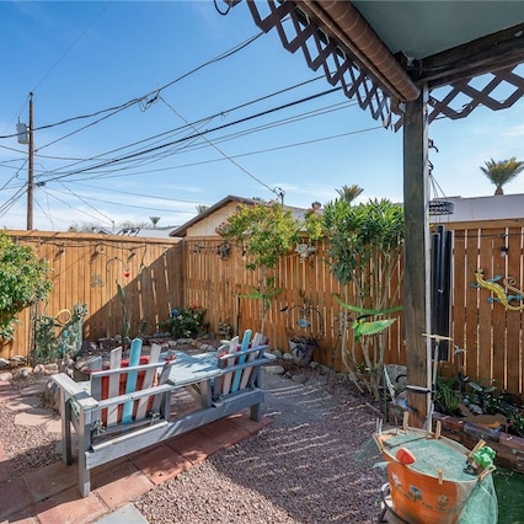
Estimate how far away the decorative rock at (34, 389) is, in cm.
405.1
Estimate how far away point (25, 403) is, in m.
3.621
